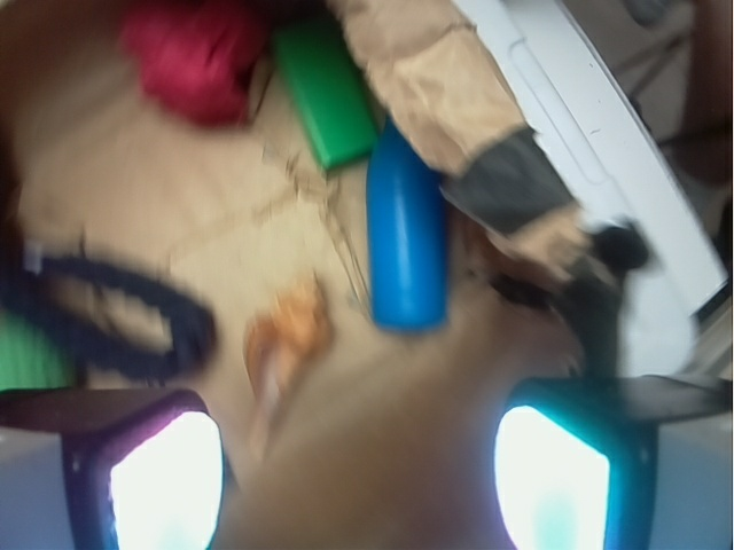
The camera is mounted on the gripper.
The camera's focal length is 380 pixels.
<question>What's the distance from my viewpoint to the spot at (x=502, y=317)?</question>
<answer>18.8 cm</answer>
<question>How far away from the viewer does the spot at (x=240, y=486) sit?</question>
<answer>17.6 cm</answer>
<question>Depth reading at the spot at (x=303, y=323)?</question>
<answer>17.3 cm</answer>
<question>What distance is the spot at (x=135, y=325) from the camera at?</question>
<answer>16.3 cm</answer>
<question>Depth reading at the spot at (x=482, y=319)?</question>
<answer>18.7 cm</answer>
